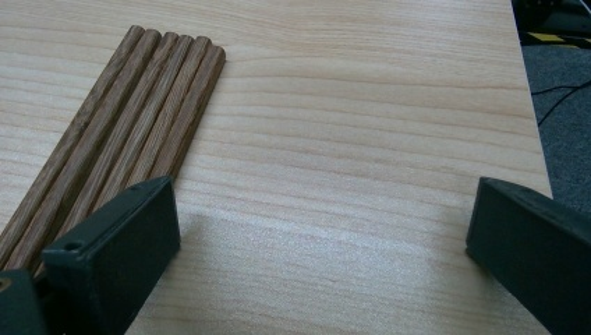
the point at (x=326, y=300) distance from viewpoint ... 8.9 cm
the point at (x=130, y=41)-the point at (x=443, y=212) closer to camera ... the point at (x=443, y=212)
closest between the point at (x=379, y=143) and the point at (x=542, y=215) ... the point at (x=542, y=215)
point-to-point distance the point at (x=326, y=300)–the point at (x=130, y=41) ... 13.0 cm
